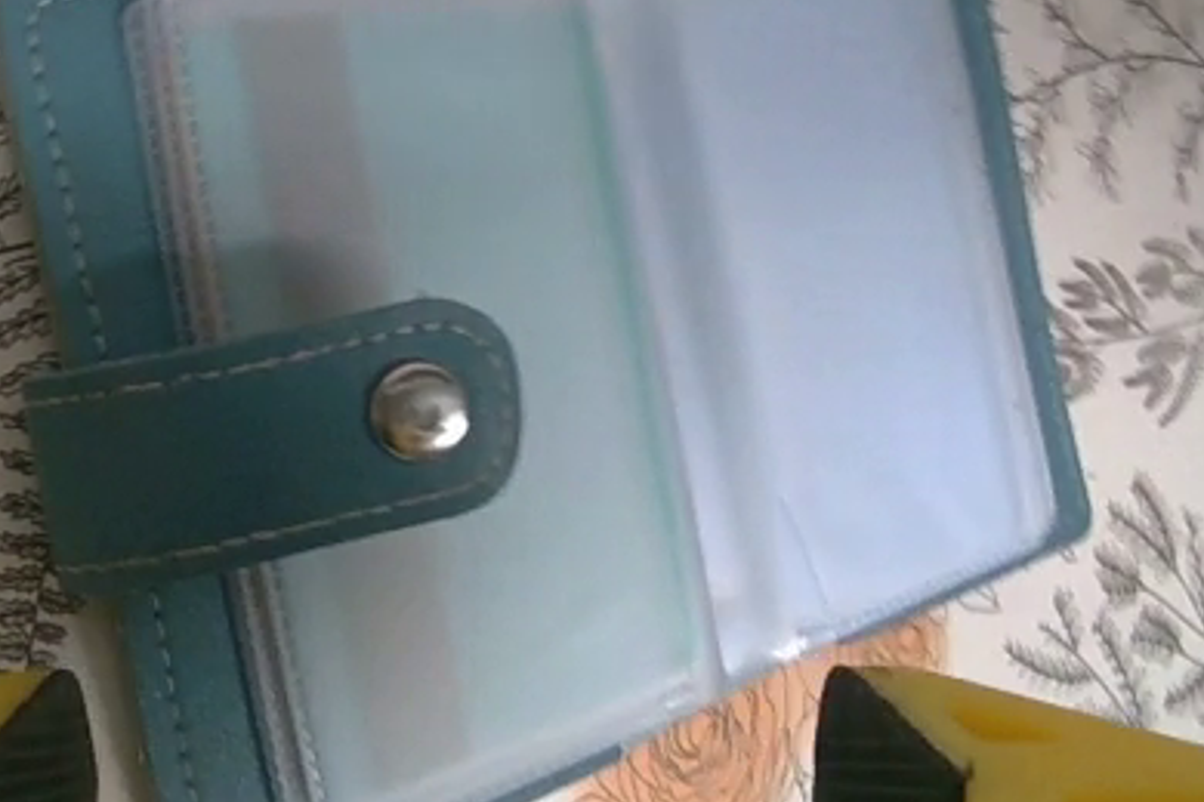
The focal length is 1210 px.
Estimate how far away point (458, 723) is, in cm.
13.5
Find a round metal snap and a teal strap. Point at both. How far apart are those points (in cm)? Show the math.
Round metal snap: at (424, 424), depth ≈ 11.6 cm
Teal strap: at (196, 461), depth ≈ 11.1 cm
Offset in the image plane ≈ 2.1 cm
Depth offset = 11.6 - 11.1 = 0.5 cm
Total distance = √(offset in the image plane² + depth offset²) = √(2.1² + 0.5²) = 2.2 cm
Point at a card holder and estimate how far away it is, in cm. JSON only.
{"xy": [683, 198], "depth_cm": 15.8}
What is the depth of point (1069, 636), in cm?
21.1
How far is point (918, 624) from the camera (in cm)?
19.0
